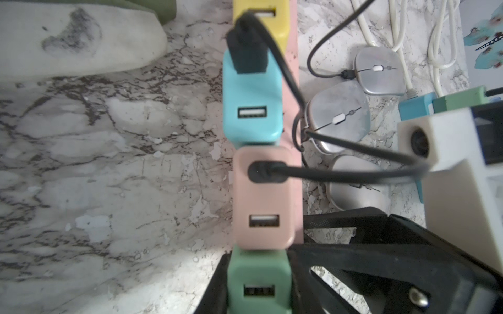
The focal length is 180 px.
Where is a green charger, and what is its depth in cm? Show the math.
Location: (259, 270)
Edge pixels: (227, 279), (291, 279)
Size in pixels = 291 − 227 = 64 px
Real size ≈ 2.4 cm
Depth = focal length × real size ÷ size in pixels = 180 × 2.4 ÷ 64 = 6.8 cm
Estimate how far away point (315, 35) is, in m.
0.196
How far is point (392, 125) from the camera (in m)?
0.261
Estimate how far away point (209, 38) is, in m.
0.138
